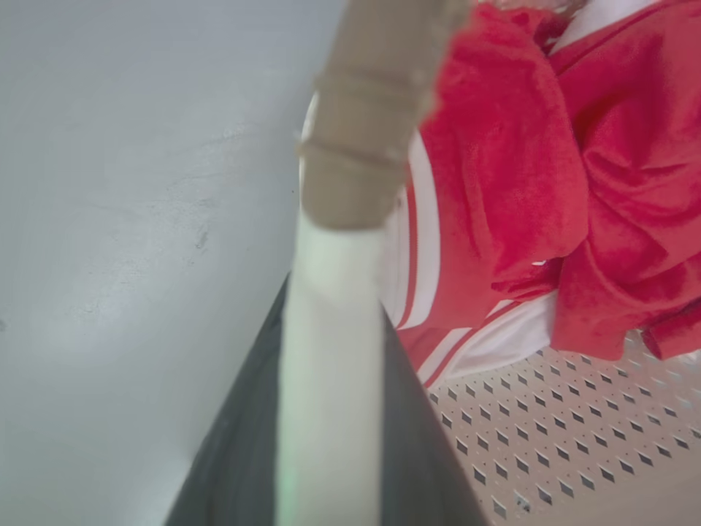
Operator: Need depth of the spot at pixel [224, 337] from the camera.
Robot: ~38.5 centimeters
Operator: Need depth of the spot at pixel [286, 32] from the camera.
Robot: ~29.4 centimeters
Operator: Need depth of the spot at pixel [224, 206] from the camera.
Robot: ~33.4 centimeters
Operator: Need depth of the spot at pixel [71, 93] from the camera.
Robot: ~27.8 centimeters
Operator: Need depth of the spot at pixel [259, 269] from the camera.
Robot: ~36.7 centimeters
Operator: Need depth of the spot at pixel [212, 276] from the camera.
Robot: ~35.8 centimeters
